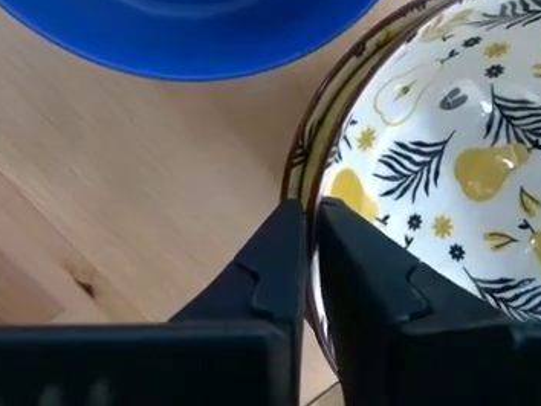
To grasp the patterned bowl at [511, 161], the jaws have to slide right.
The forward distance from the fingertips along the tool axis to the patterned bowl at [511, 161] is 1.9 in.
